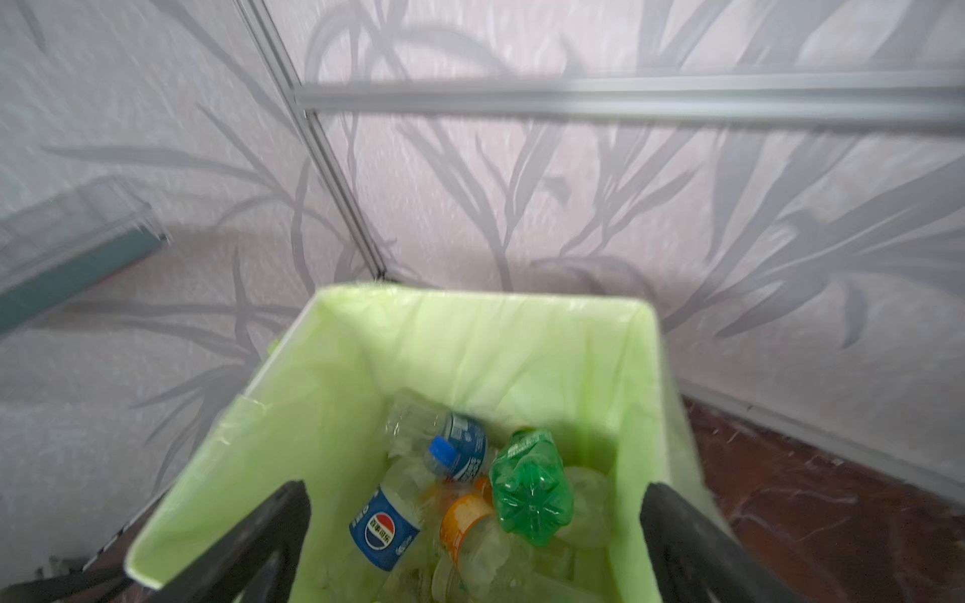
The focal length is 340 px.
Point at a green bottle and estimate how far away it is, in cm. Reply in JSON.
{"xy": [531, 486], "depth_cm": 27.7}
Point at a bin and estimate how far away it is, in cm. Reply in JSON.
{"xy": [469, 355], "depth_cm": 33.5}
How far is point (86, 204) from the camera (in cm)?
46.7
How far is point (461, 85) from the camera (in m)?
0.436
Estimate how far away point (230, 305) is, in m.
0.650
